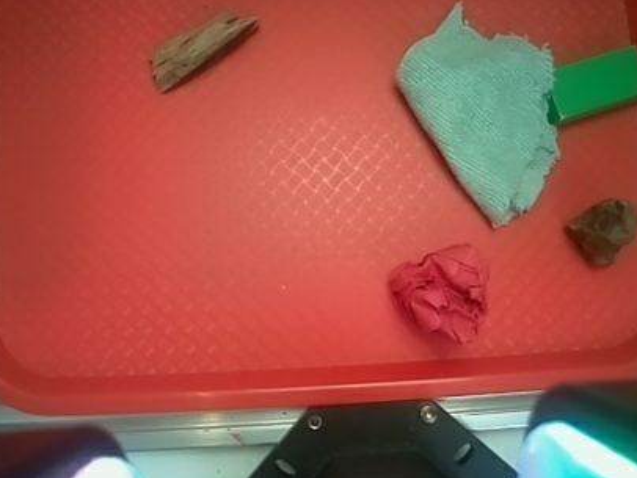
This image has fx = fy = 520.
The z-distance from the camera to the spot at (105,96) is 0.30 metres.
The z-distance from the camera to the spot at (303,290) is 0.28 metres.
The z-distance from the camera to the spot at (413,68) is 0.28 metres.
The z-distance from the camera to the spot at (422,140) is 0.29 metres.
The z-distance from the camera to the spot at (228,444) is 0.28 metres.
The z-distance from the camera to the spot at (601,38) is 0.29 metres.
